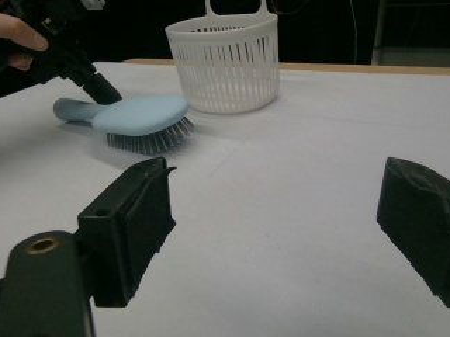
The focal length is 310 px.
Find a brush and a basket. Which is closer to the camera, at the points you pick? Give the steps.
Brush: at (145, 124), depth ≈ 27.7 cm
Basket: at (222, 45), depth ≈ 30.9 cm
Compare the depths: 27.7 < 30.9
Closer: brush
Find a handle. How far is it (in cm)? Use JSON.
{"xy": [73, 110], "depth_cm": 38.1}
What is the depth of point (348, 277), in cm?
16.8
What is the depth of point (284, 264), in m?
0.179
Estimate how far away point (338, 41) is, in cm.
160.1
